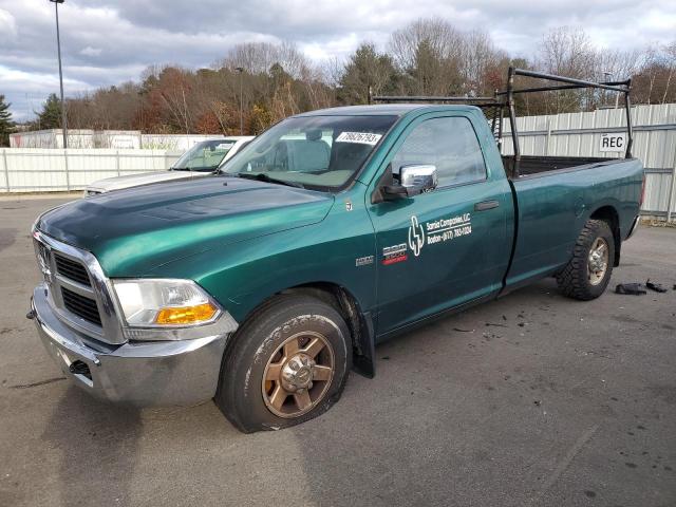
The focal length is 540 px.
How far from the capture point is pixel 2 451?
9.55ft

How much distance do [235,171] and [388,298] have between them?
62.1 inches

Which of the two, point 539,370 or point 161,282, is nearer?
point 161,282

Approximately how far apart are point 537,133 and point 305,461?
13.0m

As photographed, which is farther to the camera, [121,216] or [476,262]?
[476,262]

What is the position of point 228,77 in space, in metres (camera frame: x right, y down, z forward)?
(-10.63, -17.10, 52.47)

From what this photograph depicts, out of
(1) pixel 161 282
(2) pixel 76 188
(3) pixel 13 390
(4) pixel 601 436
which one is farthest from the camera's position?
(2) pixel 76 188

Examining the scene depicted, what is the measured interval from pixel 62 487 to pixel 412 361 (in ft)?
7.94

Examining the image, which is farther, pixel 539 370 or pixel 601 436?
pixel 539 370

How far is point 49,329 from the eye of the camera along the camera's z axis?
9.78 feet

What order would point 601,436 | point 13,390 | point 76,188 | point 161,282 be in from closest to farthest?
point 161,282 < point 601,436 < point 13,390 < point 76,188

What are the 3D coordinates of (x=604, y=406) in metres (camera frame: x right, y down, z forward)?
(1.68, 0.96, 3.40)

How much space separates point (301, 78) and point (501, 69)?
1648 cm

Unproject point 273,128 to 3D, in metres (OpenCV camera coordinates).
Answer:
(-0.55, -1.06, 4.57)

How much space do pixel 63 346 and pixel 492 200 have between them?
300 centimetres

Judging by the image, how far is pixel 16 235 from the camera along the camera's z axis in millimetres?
10305

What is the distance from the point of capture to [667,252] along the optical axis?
8312 mm

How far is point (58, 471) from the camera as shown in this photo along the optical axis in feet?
8.98

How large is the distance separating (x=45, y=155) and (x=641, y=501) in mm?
23090

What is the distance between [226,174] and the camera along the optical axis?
4.06 m

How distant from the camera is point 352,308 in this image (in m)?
3.32

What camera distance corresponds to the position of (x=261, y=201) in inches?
121

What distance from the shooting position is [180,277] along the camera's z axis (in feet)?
8.33
